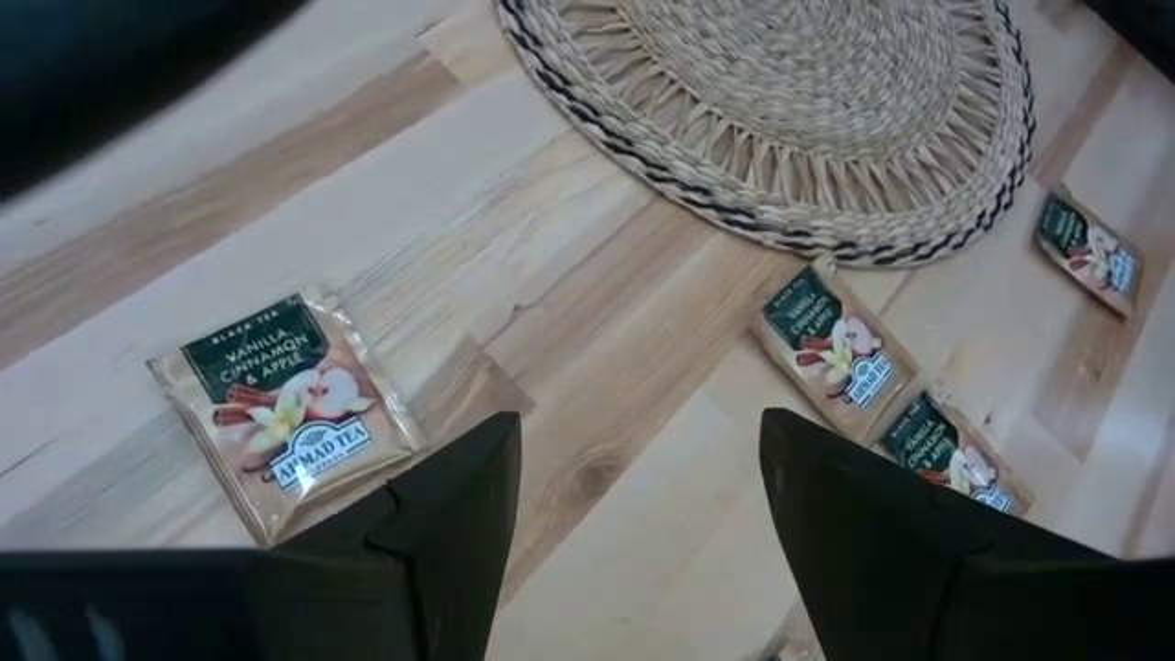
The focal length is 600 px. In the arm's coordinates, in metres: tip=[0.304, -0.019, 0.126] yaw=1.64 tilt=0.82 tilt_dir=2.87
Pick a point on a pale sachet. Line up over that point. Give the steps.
Pale sachet: at (285, 408)
Where the gripper would land: (503, 518)
Error right in the image ≈ -0.081 m
Error up in the image ≈ 0.035 m
Image right, in the arm's axes = (cos(yaw), sin(yaw)) = (cos(1.64), sin(1.64)) = (-0.069, 0.998)
Image up, in the arm's axes = (-sin(yaw), cos(yaw)) = (-0.998, -0.069)
Move = error right × image right + error up × image up = -0.081 × (-0.069, 0.998) + 0.035 × (-0.998, -0.069) = (-0.029, -0.083) m
Goal = tip + move = (0.304, -0.019) + (-0.029, -0.083) = (0.275, -0.102) m
Length of the move = √((-0.029)² + (-0.083)²) = 0.088 m
Lined up to begin with (within 0.02 m)? 0.088 ≥ 0.02, so no
